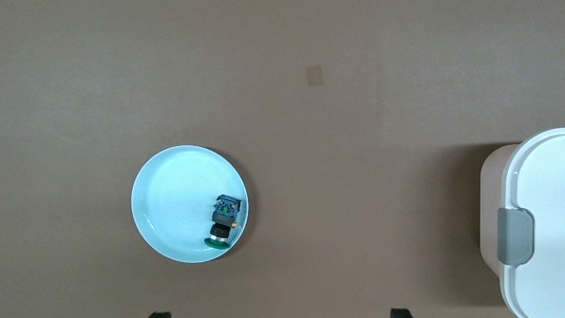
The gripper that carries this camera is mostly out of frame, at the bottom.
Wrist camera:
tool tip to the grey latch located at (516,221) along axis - 0.25 metres
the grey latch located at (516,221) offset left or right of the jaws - 0.25 metres right
